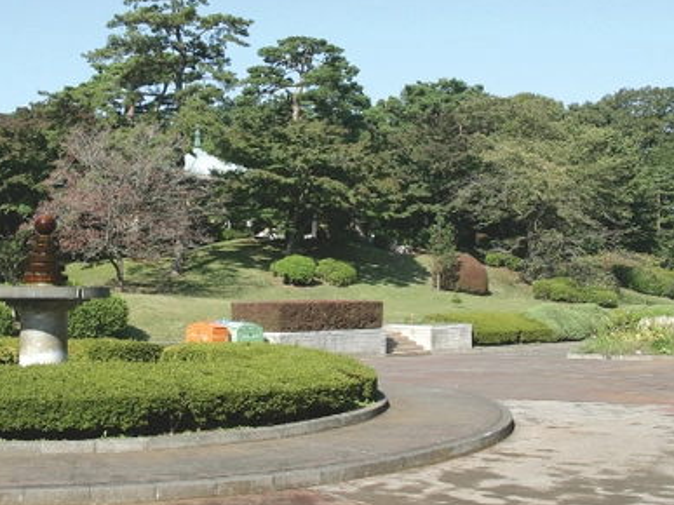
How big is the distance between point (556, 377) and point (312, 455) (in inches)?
503

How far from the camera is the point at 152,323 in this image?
98.5 feet

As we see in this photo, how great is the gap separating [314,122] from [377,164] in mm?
3294

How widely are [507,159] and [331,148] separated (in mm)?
10027

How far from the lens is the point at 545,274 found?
4841 centimetres

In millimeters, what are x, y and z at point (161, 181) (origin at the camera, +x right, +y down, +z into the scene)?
(-6505, -2611, 37581)

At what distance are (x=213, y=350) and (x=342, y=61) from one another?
129 feet

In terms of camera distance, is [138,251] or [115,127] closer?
[138,251]

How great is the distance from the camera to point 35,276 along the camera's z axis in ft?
42.8

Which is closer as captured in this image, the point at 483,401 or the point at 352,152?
the point at 483,401

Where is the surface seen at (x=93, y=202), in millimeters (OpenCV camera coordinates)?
(-8577, -1747, 35656)

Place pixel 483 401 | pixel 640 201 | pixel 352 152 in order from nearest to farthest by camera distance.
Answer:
1. pixel 483 401
2. pixel 352 152
3. pixel 640 201

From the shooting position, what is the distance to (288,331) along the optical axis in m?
27.2

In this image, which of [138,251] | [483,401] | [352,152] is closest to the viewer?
[483,401]

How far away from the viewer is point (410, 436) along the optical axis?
39.4 ft

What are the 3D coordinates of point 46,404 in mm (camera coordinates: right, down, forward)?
(-2951, 1546, 10309)

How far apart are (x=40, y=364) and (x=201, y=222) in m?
31.0

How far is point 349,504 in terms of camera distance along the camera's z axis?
29.4ft

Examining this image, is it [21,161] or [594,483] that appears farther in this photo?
[21,161]

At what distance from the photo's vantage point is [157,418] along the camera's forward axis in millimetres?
11068

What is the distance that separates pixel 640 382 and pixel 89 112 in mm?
32632

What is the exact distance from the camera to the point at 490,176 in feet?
161

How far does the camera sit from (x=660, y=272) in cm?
5729
